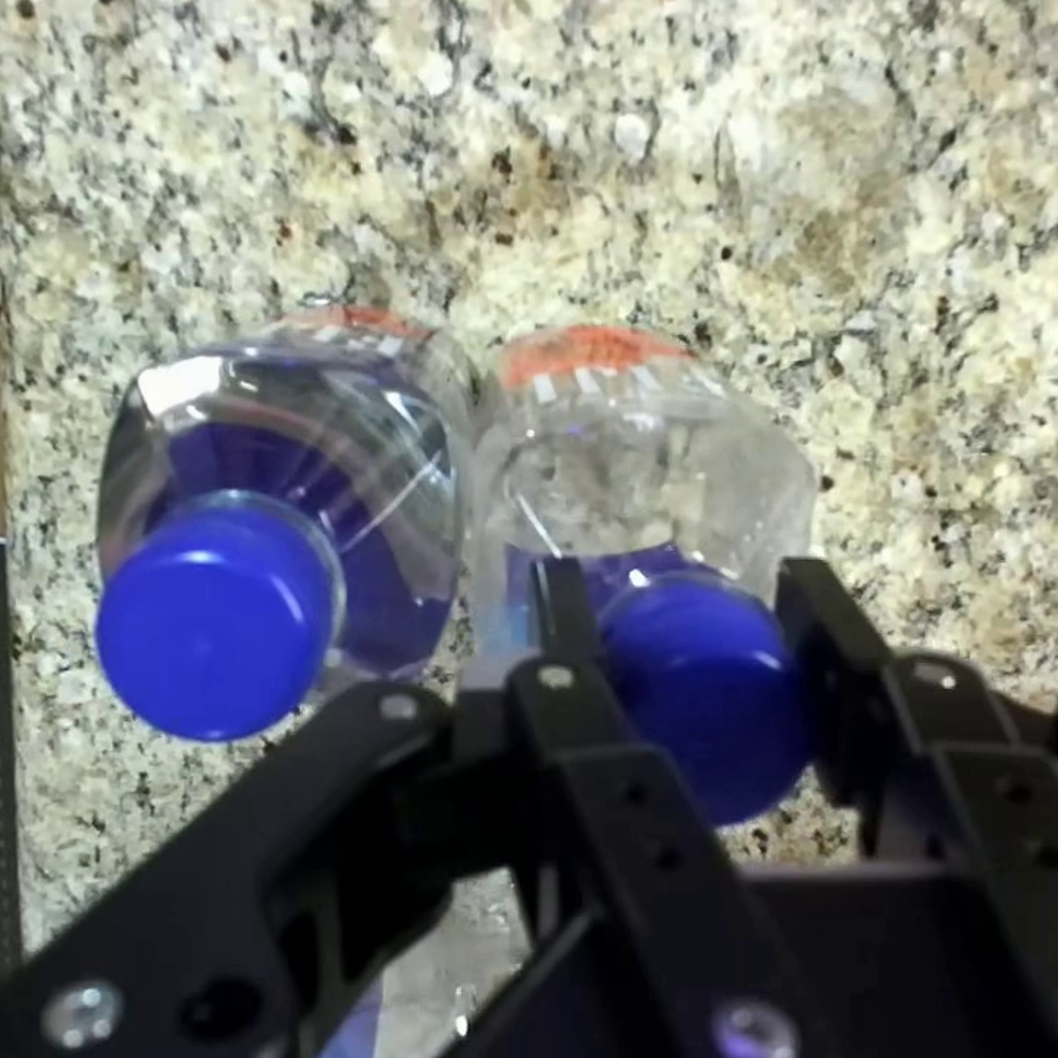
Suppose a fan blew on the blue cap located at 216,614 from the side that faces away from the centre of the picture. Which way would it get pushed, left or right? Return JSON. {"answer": "right"}
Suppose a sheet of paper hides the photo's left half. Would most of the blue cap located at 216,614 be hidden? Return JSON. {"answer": "yes"}
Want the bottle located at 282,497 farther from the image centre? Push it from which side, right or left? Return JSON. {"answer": "right"}
